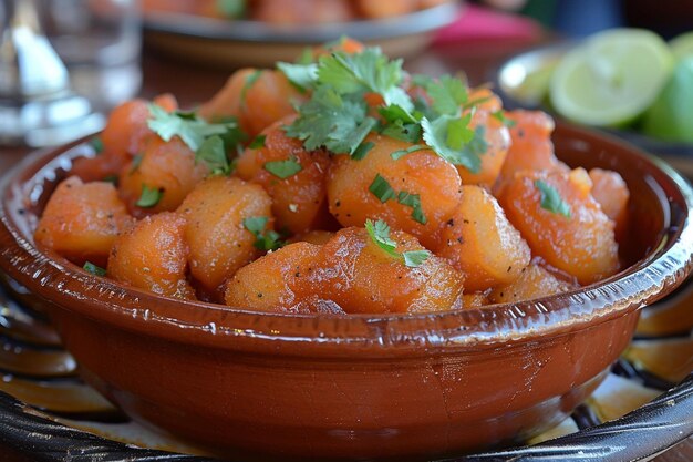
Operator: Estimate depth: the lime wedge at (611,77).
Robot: 53.1 cm
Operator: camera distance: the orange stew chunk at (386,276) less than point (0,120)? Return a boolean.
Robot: true
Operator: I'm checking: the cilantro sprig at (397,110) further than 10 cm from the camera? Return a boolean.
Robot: true
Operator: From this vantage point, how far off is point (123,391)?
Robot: 27.6 cm
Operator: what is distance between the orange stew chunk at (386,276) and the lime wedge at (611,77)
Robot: 29.8 cm
